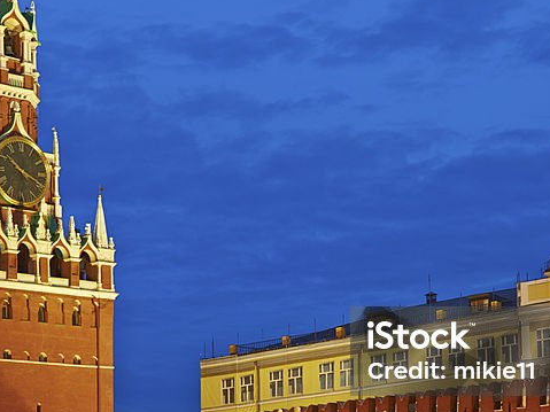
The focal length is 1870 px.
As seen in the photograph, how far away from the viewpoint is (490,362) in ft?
221

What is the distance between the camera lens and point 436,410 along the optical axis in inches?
2602

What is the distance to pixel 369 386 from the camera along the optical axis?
260 feet

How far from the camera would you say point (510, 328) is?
262ft

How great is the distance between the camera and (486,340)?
251 ft

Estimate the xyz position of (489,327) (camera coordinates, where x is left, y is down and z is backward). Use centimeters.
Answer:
(-904, 513, -7892)

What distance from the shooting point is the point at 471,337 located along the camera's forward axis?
74.4 meters

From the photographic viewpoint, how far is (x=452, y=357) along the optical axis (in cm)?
6868

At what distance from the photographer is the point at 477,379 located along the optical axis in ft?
216

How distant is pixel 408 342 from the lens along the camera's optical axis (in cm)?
7202
